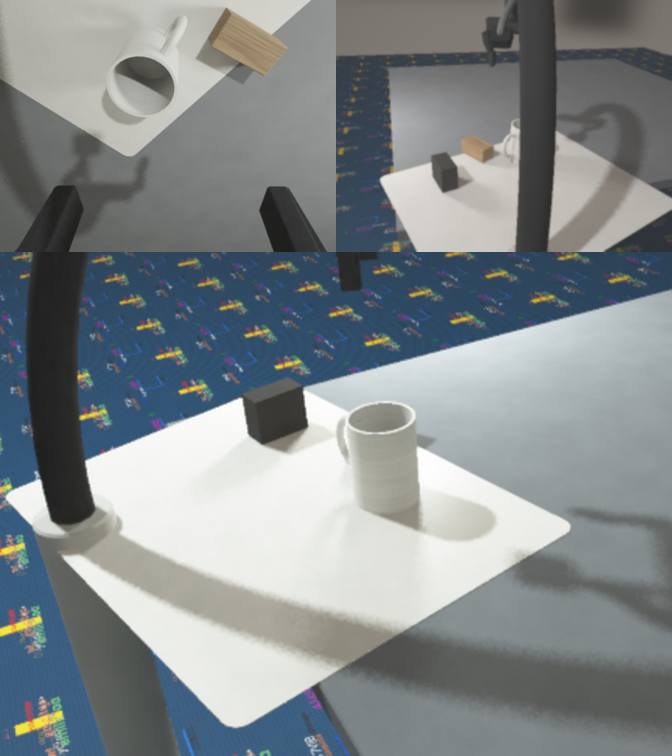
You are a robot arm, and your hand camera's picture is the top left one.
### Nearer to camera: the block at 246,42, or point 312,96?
The block at 246,42 is the nearer one.

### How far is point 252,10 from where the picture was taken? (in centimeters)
Roughly 28.3 cm from the viewpoint.

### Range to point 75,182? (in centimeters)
Roughly 50.2 cm.

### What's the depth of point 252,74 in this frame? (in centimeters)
I'd say 33.3 cm.

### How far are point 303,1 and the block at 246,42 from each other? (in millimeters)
Best guess: 85 mm.

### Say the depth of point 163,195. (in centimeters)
Close to 51.2 cm.

